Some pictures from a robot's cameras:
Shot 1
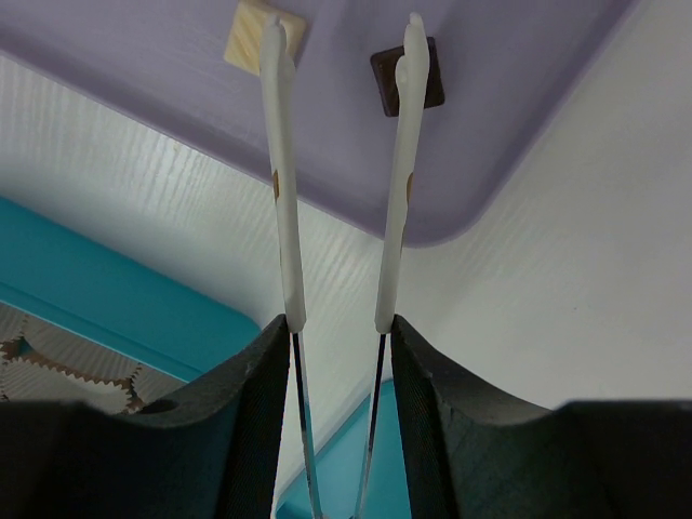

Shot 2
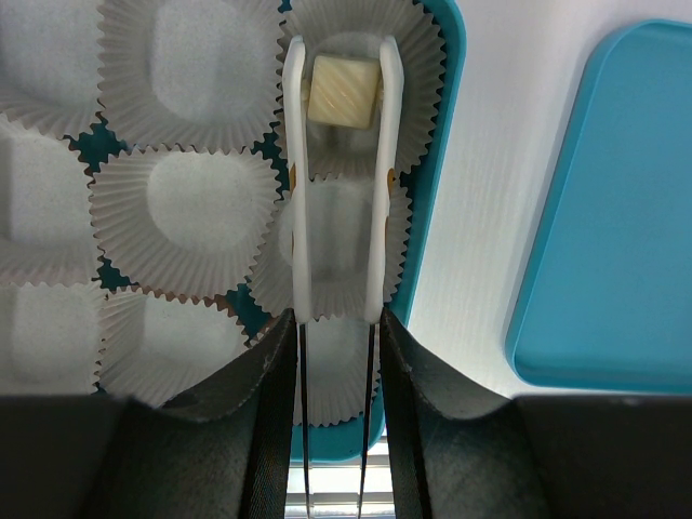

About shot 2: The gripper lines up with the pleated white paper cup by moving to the left.
